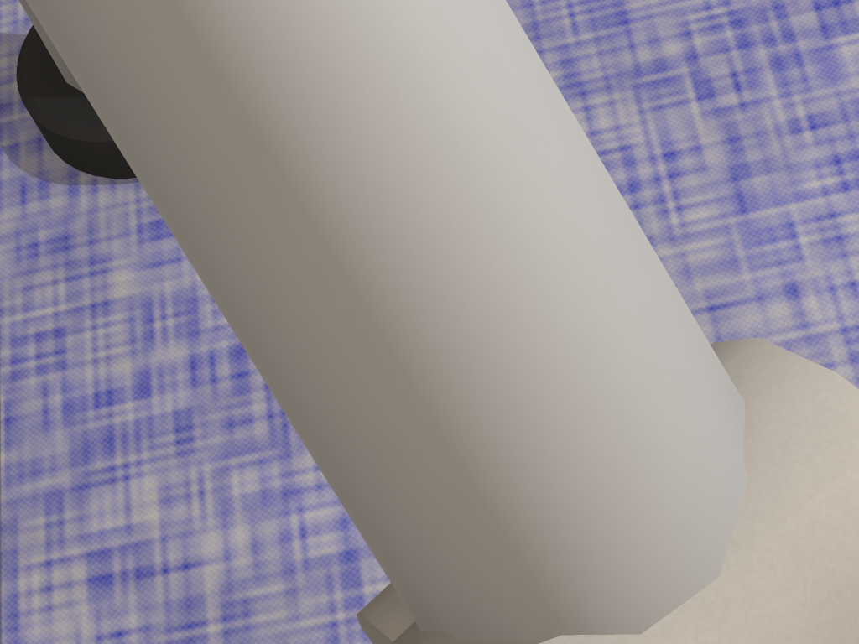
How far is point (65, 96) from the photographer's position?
0.799 metres

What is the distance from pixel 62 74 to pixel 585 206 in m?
0.593

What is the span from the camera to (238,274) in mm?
238

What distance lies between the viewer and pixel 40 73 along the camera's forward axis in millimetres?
809

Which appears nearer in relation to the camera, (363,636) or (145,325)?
(363,636)

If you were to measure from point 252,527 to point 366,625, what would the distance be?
0.579ft

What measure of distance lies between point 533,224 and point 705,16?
0.586 meters

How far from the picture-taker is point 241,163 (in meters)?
0.230

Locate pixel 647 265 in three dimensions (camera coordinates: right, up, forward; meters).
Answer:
(0.029, 0.007, 0.246)

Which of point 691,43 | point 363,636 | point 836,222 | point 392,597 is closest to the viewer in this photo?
point 392,597

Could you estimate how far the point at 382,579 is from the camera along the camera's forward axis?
69.2 cm

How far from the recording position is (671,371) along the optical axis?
0.786ft

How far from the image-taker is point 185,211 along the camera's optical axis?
24.0cm

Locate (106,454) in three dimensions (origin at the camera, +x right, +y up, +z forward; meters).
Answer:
(-0.128, -0.052, 0.744)

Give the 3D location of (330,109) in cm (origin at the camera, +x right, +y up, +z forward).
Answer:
(-1.2, 2.6, 22.6)

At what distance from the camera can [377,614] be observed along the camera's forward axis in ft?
1.741

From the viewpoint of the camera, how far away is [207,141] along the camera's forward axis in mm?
231

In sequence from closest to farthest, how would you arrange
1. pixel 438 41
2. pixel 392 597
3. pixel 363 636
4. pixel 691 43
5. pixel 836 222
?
pixel 438 41 → pixel 392 597 → pixel 363 636 → pixel 836 222 → pixel 691 43

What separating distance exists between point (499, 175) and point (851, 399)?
56mm

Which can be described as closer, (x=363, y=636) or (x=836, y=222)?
(x=363, y=636)

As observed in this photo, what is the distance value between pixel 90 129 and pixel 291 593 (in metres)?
0.222

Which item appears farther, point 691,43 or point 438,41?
point 691,43

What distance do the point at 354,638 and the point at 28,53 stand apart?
12.05 inches
